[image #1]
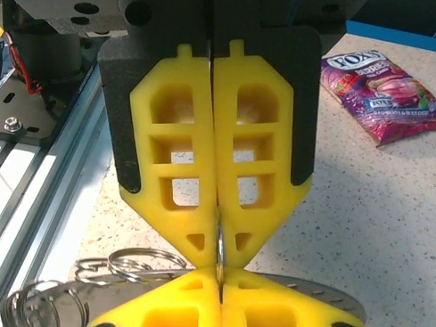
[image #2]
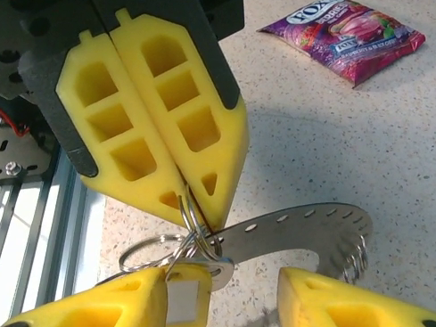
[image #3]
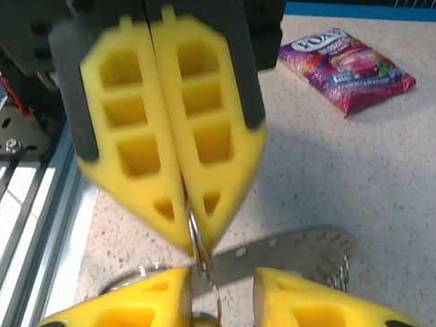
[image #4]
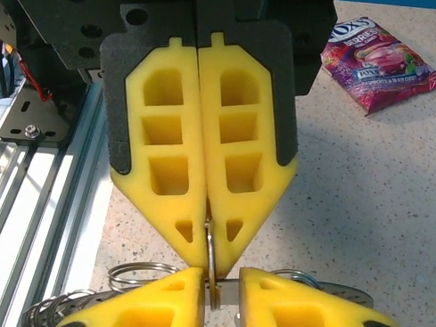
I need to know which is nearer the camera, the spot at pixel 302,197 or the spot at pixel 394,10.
spot at pixel 302,197
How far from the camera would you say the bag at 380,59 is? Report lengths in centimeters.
43.0
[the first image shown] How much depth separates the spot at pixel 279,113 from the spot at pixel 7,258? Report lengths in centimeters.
16.1
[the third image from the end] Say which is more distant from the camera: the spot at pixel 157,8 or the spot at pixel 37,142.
spot at pixel 37,142
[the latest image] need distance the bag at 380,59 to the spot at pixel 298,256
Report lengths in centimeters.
27.9
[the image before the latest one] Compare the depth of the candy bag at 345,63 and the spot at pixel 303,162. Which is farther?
candy bag at 345,63
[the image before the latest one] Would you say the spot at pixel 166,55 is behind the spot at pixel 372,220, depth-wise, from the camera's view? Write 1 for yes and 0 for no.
0
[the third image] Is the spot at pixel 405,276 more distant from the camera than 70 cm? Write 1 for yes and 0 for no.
0
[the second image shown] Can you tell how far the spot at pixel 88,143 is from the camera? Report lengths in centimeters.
9.6
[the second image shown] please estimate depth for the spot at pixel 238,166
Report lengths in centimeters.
10.2
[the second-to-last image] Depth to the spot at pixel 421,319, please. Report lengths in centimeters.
27.4
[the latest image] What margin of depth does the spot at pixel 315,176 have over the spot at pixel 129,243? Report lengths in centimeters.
5.6
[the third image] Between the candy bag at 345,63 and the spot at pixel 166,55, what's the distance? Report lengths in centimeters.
41.3
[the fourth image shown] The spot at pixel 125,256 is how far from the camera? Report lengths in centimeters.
29.7
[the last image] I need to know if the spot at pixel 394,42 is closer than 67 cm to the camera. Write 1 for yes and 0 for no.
1
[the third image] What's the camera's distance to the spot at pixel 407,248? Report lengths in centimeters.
31.4
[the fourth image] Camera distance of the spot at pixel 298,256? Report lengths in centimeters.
30.8
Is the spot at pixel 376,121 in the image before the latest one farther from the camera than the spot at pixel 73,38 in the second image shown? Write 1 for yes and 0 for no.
1
